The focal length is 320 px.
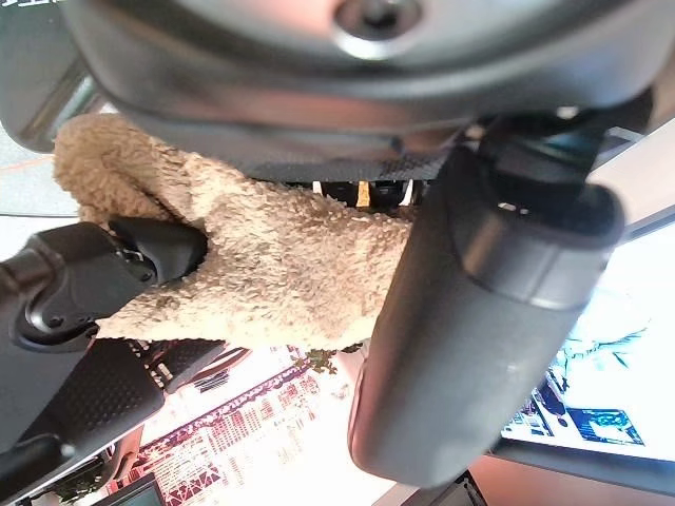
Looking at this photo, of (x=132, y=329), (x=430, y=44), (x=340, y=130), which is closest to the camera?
(x=430, y=44)

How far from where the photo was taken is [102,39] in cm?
7.7

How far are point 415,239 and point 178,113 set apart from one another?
7.2cm

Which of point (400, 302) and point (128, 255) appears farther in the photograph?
point (128, 255)

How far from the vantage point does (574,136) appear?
0.063m

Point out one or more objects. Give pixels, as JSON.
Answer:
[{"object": "tan fluffy cloth", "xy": [286, 265]}]

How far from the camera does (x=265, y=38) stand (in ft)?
0.228

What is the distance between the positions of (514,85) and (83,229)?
0.129 meters

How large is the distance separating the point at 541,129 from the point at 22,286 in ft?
0.456

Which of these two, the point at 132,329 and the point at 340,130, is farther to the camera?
the point at 132,329

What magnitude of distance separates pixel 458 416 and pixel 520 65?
7.7 centimetres

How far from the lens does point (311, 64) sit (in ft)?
0.238

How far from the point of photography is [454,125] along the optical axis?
69 millimetres

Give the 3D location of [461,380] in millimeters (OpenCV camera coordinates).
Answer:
(25, 26, 72)

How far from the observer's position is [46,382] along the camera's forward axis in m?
0.102

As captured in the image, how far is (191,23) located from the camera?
0.074 meters

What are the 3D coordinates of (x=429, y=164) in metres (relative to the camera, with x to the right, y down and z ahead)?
(0.019, -0.024, 0.079)

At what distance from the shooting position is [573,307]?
0.198 ft
